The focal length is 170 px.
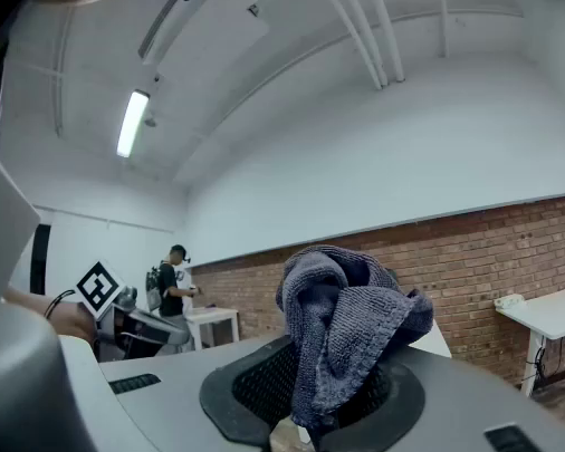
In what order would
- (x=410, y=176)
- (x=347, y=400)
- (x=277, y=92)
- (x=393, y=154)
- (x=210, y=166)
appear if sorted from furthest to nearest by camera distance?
(x=210, y=166) → (x=277, y=92) → (x=393, y=154) → (x=410, y=176) → (x=347, y=400)

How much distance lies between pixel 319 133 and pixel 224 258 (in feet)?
5.973

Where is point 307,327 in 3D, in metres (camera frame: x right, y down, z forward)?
(0.012, 0.055, 0.081)

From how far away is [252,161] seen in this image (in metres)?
2.210

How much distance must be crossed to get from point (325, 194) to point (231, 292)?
1.738 metres

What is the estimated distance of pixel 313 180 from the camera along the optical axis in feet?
4.876

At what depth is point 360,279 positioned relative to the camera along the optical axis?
0.299 feet

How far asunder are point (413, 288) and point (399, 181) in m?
0.758

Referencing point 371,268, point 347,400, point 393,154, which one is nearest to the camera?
point 347,400

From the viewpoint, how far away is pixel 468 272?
0.655 metres

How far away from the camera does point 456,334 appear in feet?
1.943

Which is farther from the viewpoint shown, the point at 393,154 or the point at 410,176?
the point at 393,154

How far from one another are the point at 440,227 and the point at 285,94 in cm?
216.6

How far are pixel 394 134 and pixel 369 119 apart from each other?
29.5 centimetres

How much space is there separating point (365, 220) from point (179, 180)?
380.7 centimetres

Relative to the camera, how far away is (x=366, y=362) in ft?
0.185

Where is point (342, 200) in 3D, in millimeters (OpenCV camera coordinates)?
(454, -207, 1255)

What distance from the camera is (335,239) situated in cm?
136.3

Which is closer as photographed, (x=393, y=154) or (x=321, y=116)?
(x=393, y=154)

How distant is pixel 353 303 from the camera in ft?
0.248

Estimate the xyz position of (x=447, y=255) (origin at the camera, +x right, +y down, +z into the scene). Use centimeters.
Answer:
(106.5, 16.2, 78.0)

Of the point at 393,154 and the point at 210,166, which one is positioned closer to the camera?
the point at 393,154

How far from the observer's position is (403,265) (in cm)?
96.2
